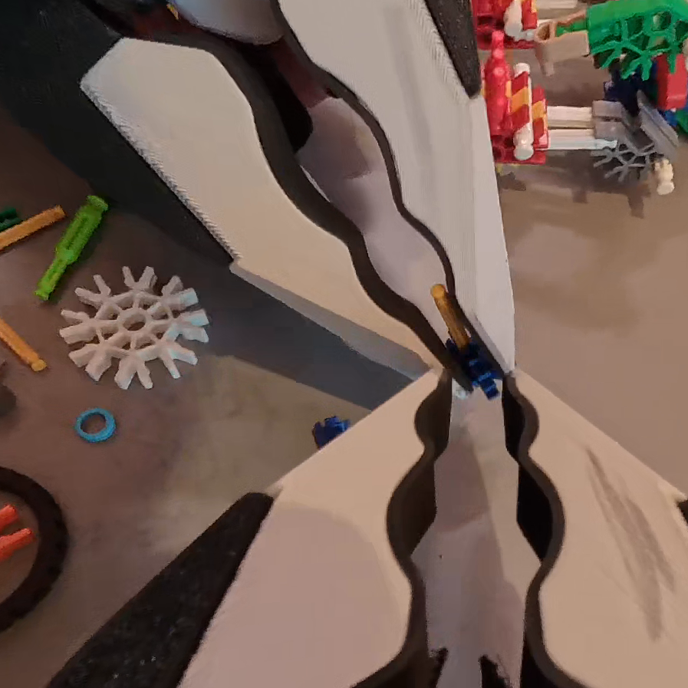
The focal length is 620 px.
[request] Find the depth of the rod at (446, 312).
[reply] 148 millimetres
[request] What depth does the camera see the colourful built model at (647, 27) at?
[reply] 170 millimetres
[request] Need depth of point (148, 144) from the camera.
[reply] 144 millimetres
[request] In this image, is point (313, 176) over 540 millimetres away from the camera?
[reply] No
